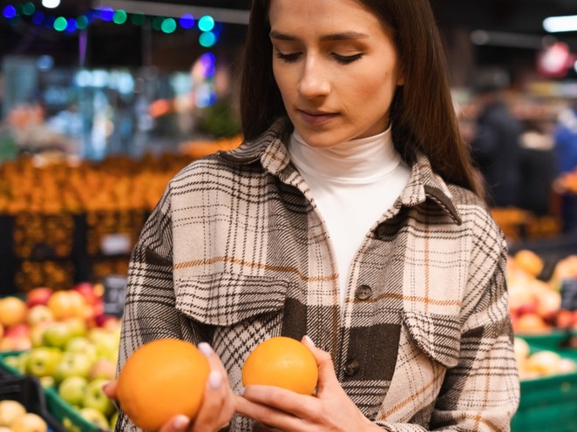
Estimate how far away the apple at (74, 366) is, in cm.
270.3
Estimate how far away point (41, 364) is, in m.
2.76
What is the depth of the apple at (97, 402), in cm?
253.9
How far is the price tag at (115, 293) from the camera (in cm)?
316.0
